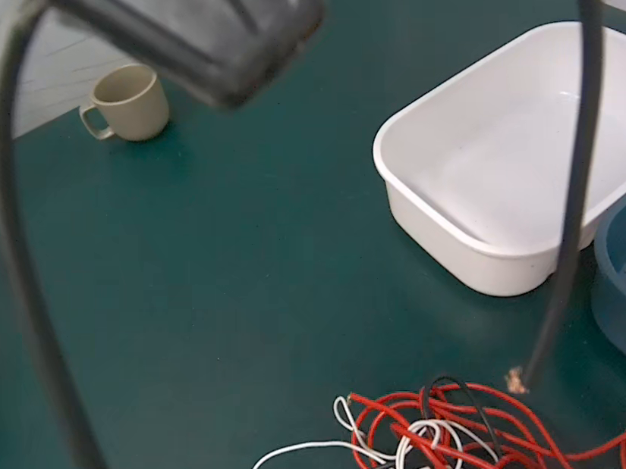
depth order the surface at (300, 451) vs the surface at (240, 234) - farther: the surface at (240, 234)
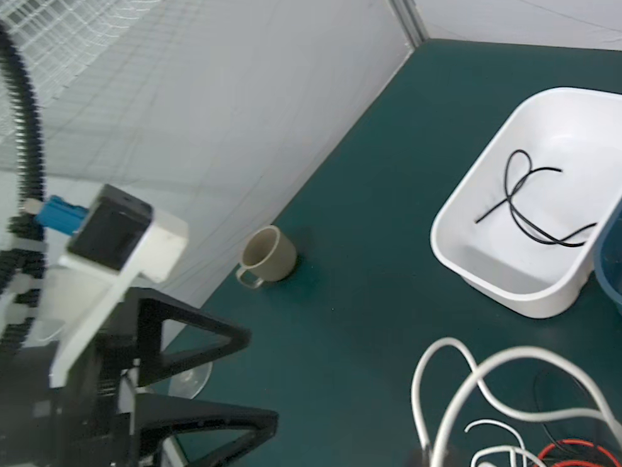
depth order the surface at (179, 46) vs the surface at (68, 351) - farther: the surface at (179, 46)
